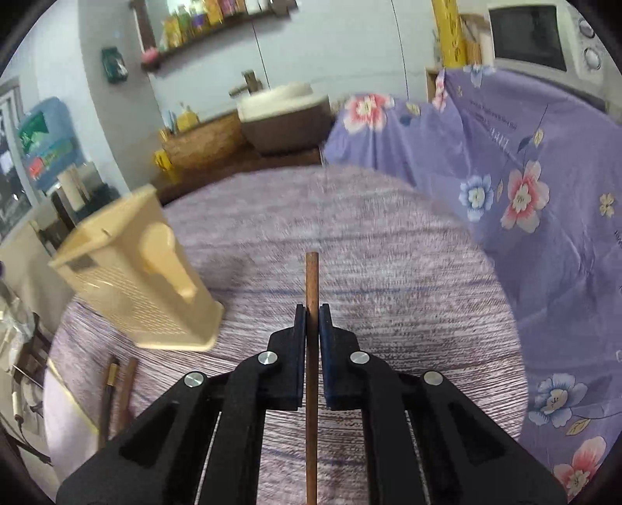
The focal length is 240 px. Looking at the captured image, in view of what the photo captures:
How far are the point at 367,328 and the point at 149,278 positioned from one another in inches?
7.34

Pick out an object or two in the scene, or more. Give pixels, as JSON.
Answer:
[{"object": "brown wooden chopstick", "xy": [312, 350]}]

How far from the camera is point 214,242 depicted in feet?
1.182

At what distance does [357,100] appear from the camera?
0.544m

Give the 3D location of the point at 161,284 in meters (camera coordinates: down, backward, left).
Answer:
(0.027, -0.161, 0.119)

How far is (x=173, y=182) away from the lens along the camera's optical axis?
2.358 feet

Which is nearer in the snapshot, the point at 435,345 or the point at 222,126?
the point at 435,345

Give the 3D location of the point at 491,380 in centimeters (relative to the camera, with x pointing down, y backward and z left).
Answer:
(10.6, -13.1, -14.6)

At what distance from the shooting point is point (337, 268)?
265 millimetres

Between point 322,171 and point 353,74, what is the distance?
2.296 ft

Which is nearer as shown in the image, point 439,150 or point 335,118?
point 439,150

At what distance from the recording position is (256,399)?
0.060m

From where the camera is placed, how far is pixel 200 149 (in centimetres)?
64.6

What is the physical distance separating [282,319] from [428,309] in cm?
14.2

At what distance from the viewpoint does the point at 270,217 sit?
1.228 ft

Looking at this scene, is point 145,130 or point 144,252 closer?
point 144,252

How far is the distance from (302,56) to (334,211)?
0.865m

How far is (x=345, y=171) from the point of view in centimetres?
43.7
